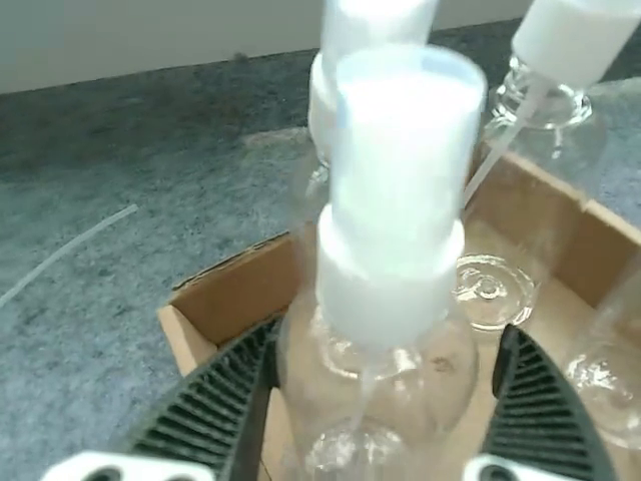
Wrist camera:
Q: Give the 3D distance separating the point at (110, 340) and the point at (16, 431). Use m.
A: The distance of the point at (110, 340) from the point at (16, 431) is about 0.047 meters.
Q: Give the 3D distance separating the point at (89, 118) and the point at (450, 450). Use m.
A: The distance of the point at (89, 118) from the point at (450, 450) is about 0.301 meters.
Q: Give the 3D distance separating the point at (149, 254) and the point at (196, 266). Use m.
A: The distance of the point at (149, 254) from the point at (196, 266) is about 0.028 meters.
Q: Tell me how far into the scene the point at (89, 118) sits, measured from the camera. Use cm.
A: The range from the camera to the point at (89, 118) is 31.0 centimeters.
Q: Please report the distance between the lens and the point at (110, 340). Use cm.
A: The point at (110, 340) is at a depth of 20.0 centimeters.
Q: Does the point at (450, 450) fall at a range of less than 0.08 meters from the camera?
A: No
